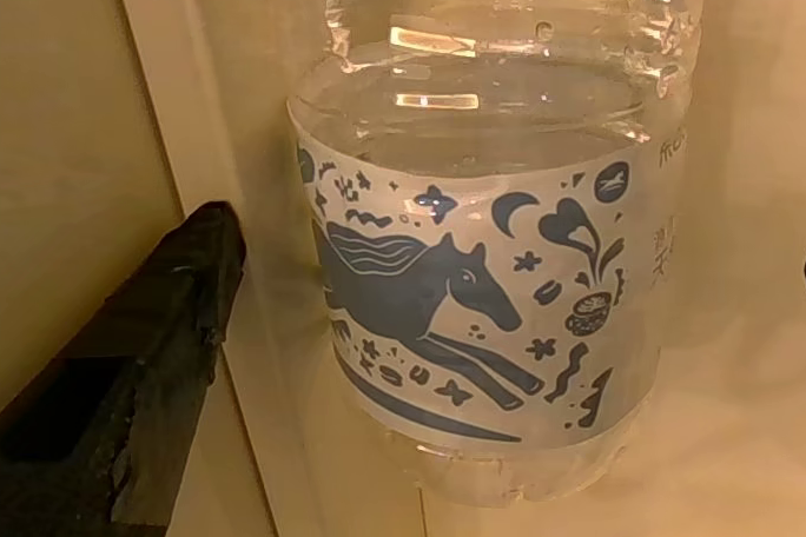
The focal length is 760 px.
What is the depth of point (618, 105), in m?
0.111
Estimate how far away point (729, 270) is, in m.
0.185
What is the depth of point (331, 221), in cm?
12.3
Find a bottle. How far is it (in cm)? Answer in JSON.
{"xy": [471, 148], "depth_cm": 10.7}
